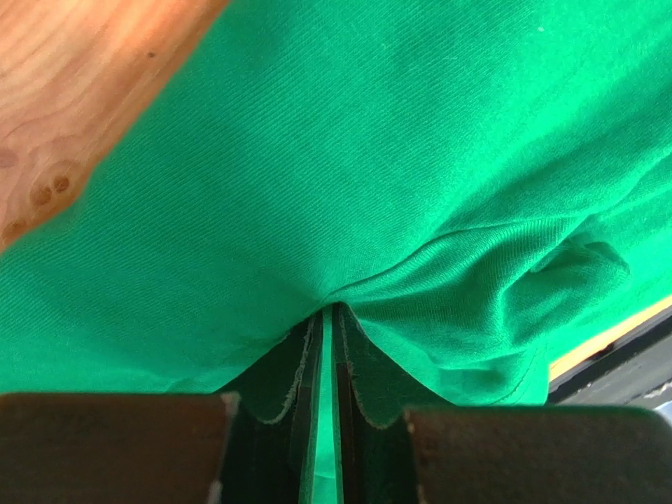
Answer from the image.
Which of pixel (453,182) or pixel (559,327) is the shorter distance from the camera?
pixel (453,182)
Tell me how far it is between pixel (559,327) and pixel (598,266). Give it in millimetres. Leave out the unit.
26
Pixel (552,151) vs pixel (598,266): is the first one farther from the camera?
no
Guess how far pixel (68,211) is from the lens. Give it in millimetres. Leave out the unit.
99
